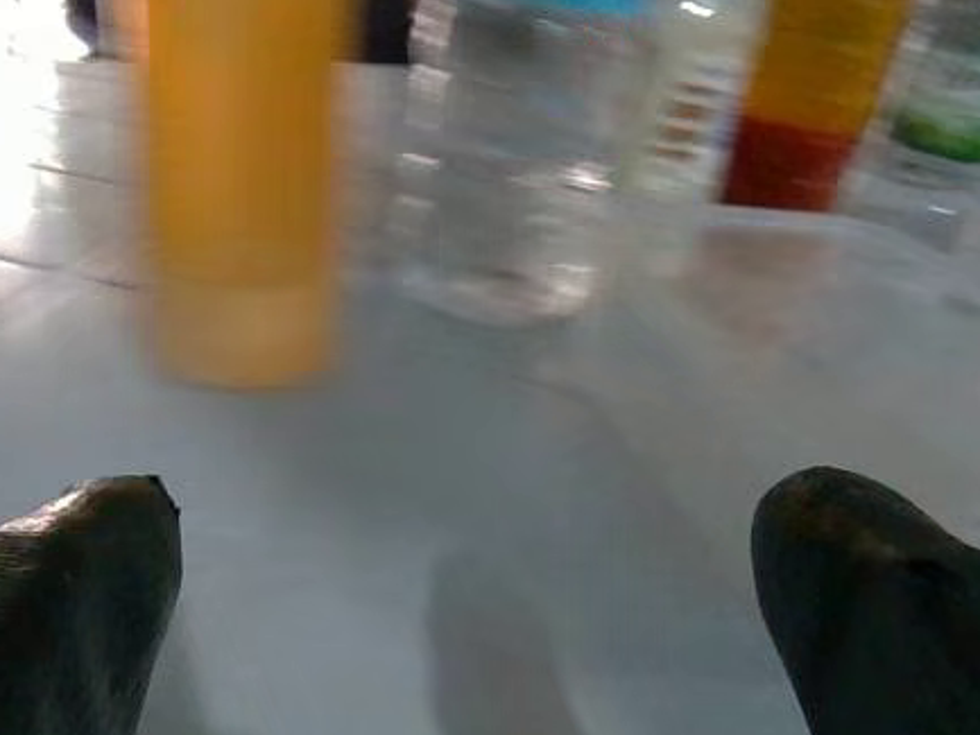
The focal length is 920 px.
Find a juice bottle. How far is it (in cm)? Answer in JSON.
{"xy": [250, 14], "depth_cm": 19.3}
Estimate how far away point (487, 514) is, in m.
0.209
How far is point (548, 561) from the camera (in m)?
0.195
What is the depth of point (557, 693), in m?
0.162
